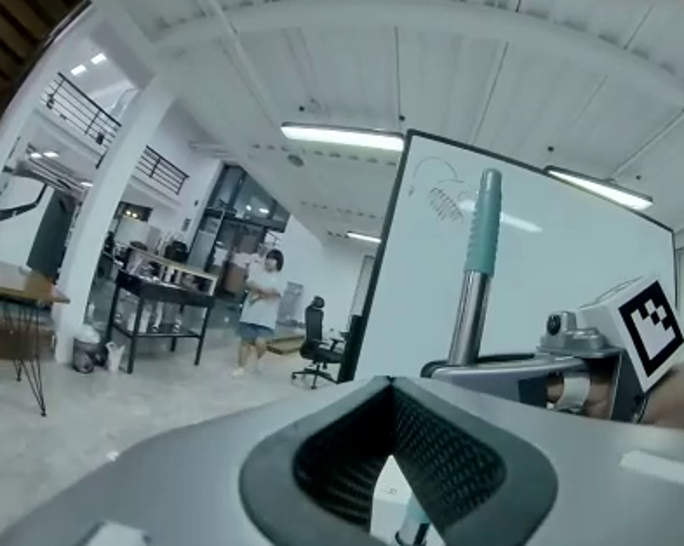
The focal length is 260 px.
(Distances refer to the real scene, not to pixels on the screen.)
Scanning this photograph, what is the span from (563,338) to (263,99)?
2901mm

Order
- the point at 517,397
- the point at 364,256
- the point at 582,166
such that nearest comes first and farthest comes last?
1. the point at 517,397
2. the point at 582,166
3. the point at 364,256

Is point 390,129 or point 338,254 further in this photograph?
point 338,254

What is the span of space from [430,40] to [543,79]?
0.816m

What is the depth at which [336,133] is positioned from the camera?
2083 millimetres

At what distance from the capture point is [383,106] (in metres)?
2.000

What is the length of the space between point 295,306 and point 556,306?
4.880m

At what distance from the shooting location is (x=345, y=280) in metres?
5.110

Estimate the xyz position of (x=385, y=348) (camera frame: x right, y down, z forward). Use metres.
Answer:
(0.103, 0.187, 0.628)

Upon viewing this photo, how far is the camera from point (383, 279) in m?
0.652

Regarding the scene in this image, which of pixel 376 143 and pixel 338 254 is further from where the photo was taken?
pixel 338 254

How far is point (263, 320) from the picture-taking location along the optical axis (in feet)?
9.720

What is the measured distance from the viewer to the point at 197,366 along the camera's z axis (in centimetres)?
295.4

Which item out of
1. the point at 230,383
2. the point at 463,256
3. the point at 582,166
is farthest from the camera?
the point at 230,383

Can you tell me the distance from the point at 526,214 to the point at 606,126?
5.942 ft

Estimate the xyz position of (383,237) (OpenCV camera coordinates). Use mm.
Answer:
(107, -93, 668)

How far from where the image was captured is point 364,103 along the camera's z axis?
203.2 centimetres

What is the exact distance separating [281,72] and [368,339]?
235.9 centimetres

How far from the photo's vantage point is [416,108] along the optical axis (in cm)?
189.5

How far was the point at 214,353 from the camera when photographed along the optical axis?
11.719 feet

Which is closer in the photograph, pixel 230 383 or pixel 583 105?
pixel 583 105

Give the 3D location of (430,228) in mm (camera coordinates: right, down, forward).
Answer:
(234, -117, 657)

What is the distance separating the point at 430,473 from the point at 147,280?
9.005 feet
